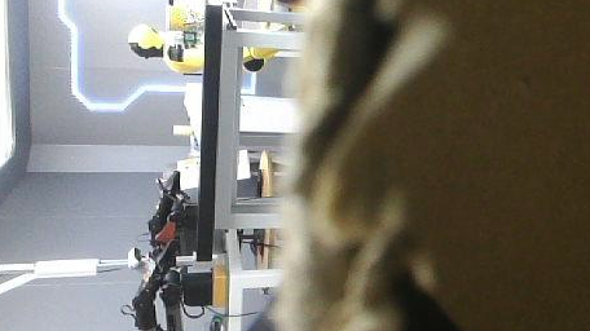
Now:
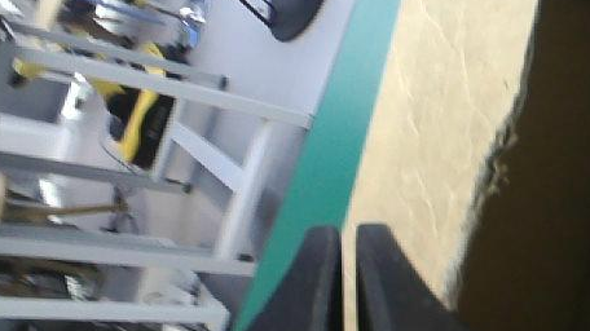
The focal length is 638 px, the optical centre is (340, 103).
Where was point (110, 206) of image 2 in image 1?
hidden
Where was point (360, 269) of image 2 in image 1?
on the gripper
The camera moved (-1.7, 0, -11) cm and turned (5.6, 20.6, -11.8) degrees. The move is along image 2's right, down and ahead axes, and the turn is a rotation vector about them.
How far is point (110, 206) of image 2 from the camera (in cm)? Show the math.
In image 1: hidden, so can't triangulate
Depth by eye ≈ 368.5 cm
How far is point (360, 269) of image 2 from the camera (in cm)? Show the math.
In image 1: it moves with the camera, so can't triangulate
Depth by eye ≈ 9.9 cm
